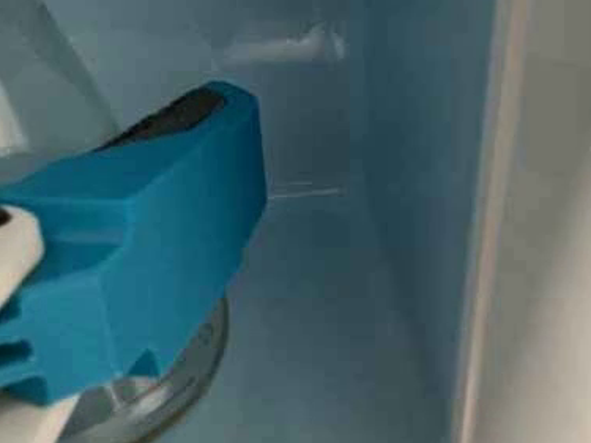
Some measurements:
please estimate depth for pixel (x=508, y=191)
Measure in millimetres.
112 millimetres.
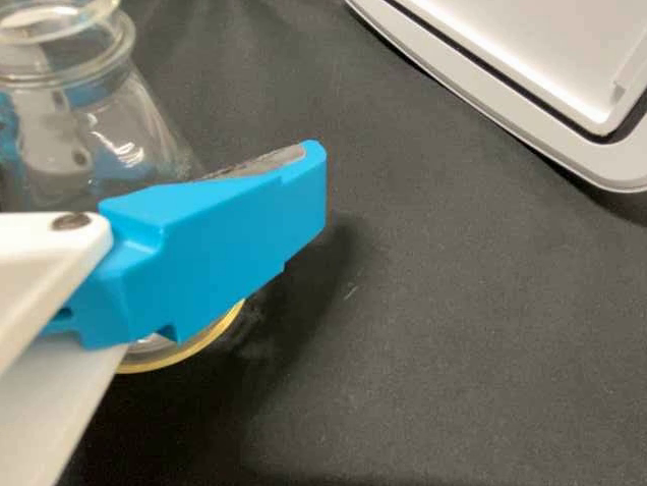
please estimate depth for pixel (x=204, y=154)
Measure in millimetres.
232 millimetres.
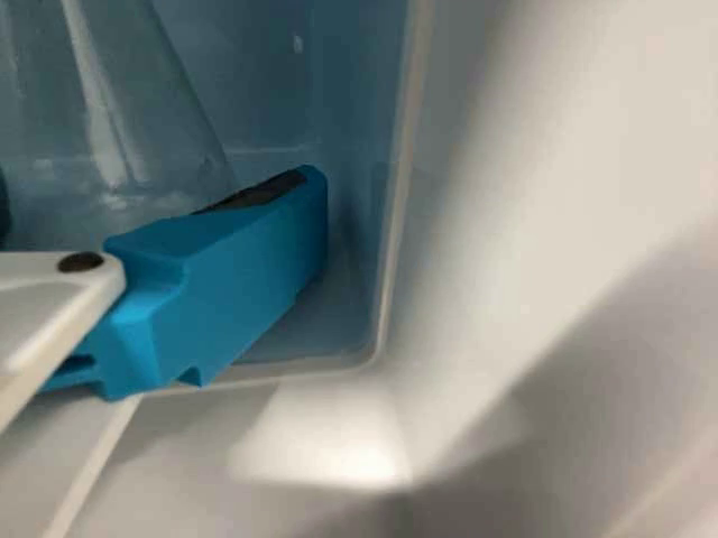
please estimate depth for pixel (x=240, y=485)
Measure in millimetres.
126 millimetres.
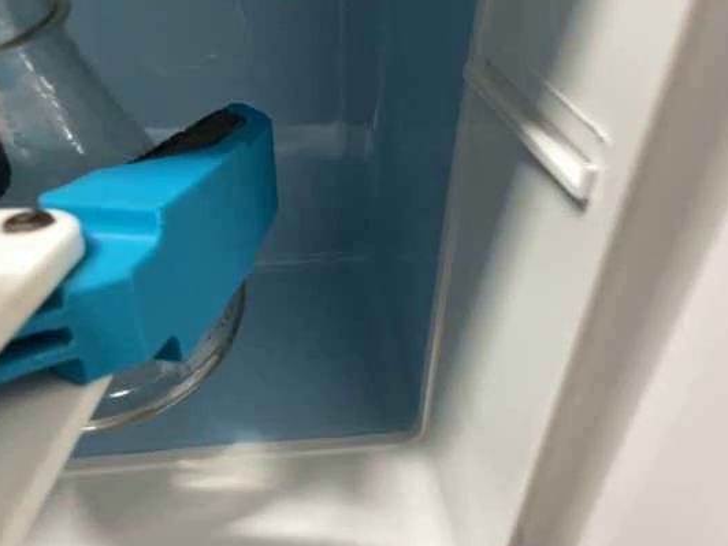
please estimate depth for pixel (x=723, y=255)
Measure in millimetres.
100 millimetres.
